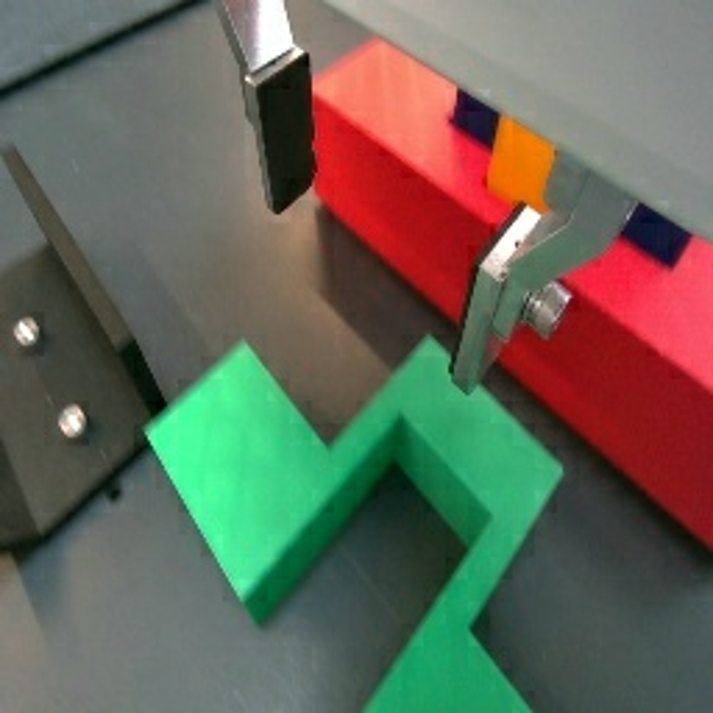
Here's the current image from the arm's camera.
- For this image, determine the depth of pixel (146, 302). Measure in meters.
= 0.224
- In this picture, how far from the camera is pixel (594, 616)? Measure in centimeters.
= 15.5
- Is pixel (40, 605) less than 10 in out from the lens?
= yes
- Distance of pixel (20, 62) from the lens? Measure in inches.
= 12.3
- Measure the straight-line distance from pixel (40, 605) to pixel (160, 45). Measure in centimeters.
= 31.7
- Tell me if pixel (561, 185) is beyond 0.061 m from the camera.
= yes
